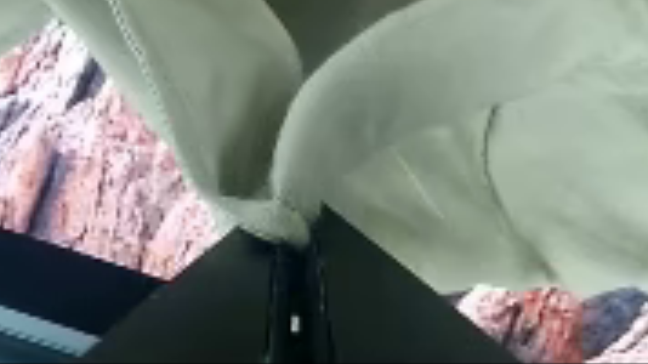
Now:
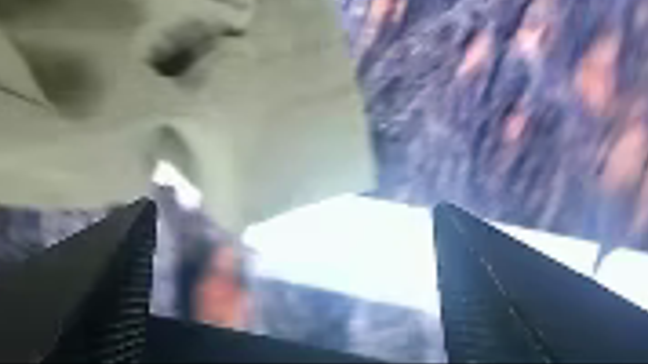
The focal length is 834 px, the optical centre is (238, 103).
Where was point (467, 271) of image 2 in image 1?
on the gripper
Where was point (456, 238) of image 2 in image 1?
on the gripper
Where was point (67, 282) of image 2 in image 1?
on the gripper
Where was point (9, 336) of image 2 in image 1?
on the gripper
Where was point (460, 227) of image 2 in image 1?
on the gripper
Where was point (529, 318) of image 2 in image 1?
on the gripper
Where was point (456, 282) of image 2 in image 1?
on the gripper
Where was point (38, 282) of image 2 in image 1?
on the gripper
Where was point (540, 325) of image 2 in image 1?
on the gripper
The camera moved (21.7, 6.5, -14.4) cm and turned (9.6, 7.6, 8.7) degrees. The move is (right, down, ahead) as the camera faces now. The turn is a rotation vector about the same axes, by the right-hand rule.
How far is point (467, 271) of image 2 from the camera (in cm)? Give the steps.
In image 1: it moves with the camera, so can't triangulate
Depth by eye ≈ 14.4 cm
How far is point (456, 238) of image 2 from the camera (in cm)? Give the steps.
In image 1: it moves with the camera, so can't triangulate
Depth by eye ≈ 14.9 cm
